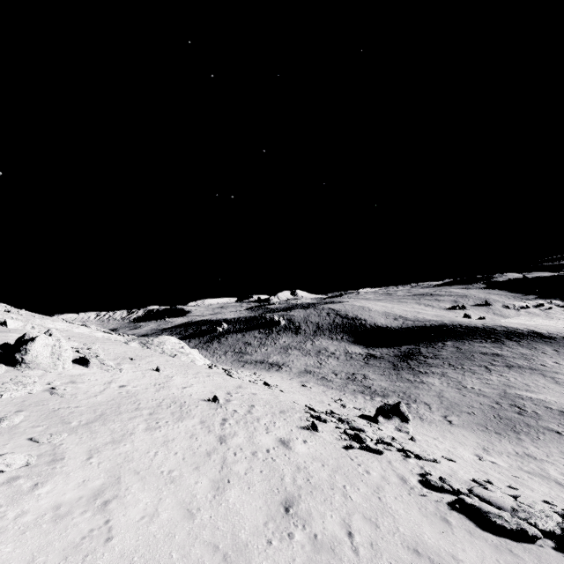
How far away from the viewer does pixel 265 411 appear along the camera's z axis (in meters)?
19.2

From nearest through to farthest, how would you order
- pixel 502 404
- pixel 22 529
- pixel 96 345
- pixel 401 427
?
pixel 22 529 < pixel 401 427 < pixel 96 345 < pixel 502 404

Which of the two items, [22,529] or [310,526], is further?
[310,526]

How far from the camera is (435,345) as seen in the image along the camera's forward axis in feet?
213

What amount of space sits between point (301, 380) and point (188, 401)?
34.5 meters

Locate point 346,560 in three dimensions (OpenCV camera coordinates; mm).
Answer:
(1819, 7807, 7918)

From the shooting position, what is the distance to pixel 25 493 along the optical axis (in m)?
8.16

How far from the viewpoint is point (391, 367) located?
54.6 metres

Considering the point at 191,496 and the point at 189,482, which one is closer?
the point at 191,496

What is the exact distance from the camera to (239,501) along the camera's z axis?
959 cm

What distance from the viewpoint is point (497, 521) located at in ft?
33.2

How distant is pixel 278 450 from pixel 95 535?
796 centimetres

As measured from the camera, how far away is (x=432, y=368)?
49.0 m

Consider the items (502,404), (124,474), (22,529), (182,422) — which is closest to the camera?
(22,529)

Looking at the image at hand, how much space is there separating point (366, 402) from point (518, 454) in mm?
15122

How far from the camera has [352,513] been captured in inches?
388

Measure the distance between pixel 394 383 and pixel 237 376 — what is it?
2603 centimetres

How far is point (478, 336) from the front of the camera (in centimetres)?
6462

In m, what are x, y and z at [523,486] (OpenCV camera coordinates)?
(13.85, 11.72, 16.20)

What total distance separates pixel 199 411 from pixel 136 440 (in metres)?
4.77

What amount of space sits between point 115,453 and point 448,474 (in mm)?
15769

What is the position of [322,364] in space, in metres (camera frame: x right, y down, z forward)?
(9.06, 18.61, 63.69)

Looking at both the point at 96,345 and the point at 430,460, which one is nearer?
the point at 430,460
